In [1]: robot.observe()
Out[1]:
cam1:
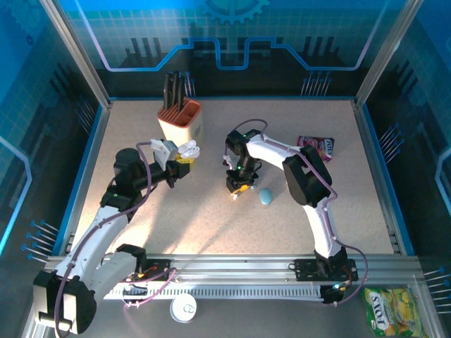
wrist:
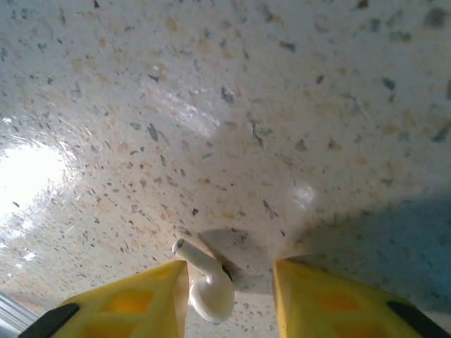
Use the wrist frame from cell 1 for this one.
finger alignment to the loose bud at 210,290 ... 0.007 m left, 0.007 m down.
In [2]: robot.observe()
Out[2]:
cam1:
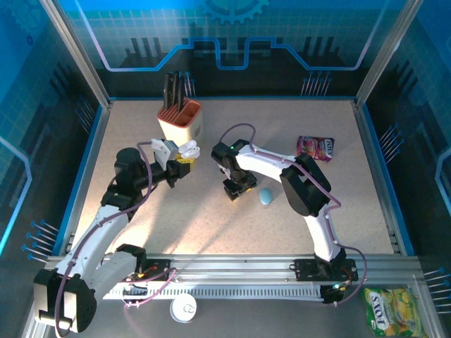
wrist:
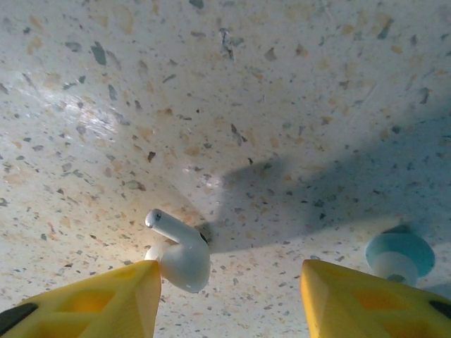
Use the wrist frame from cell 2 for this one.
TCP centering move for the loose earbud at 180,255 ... 0.016 m left, 0.011 m up.
